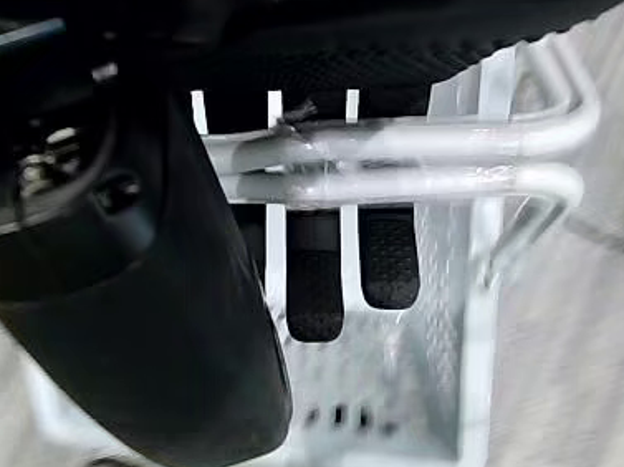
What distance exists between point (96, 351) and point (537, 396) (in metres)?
0.680

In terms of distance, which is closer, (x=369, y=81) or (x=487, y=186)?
(x=369, y=81)

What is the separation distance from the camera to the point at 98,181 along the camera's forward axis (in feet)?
0.146

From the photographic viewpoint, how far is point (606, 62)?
685 millimetres

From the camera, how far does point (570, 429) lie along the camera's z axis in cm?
63.2

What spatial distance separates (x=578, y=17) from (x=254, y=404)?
0.063 metres

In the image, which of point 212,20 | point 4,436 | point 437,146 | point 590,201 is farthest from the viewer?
point 590,201

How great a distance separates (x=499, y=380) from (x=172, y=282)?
652 mm

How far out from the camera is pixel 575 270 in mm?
659

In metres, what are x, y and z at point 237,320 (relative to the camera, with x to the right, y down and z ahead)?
(-0.009, 0.011, 0.062)

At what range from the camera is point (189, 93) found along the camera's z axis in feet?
0.201

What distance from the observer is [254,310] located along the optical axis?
66mm

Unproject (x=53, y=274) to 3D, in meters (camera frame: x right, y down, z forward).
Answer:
(-0.024, 0.004, 0.045)

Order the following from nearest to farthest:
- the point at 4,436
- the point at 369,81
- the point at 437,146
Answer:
the point at 369,81 → the point at 437,146 → the point at 4,436

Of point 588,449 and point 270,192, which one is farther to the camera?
point 588,449

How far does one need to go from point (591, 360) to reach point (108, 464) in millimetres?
609

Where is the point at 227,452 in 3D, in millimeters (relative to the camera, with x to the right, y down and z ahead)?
(-13, 33, 73)

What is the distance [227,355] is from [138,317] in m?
0.015

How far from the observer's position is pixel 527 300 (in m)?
0.647

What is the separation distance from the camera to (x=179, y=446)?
68mm

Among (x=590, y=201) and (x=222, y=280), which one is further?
(x=590, y=201)

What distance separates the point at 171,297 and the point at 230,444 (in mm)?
31

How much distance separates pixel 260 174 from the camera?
4.23 inches
